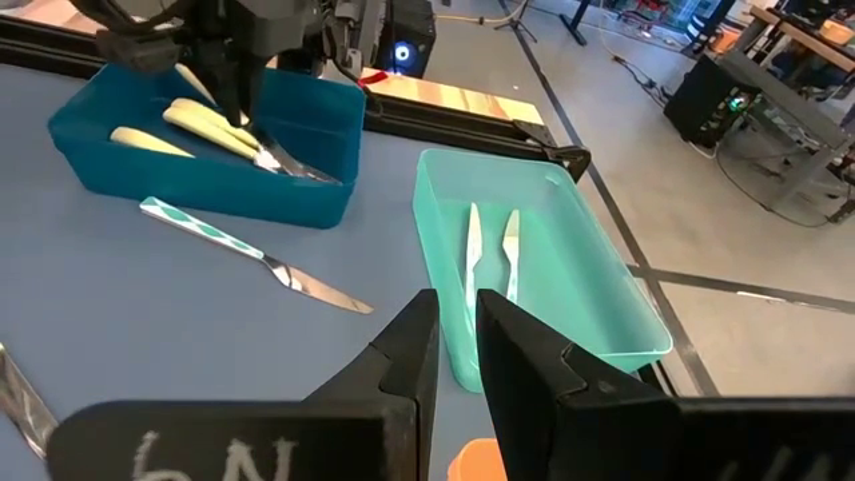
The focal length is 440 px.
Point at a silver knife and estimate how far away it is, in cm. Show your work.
Pixel: (298, 281)
Opposite edges: (143, 202), (362, 313)
Size in pixels = √((362 − 143)² + (313 − 202)²) = 246 px
True size ≈ 22.6 cm
Distance = focal length × true size / size in pixels = 440 × 22.6 / 246 = 40.4 cm
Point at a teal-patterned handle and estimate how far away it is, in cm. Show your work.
Pixel: (155, 207)
Opposite edges: (141, 201), (263, 256)
Size in pixels = √((263 − 141)² + (256 − 201)²) = 134 px
True size ≈ 12.3 cm
Distance = focal length × true size / size in pixels = 440 × 12.3 / 134 = 40.4 cm
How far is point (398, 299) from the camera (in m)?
0.402
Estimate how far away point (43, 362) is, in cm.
28.5
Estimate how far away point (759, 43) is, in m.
3.269
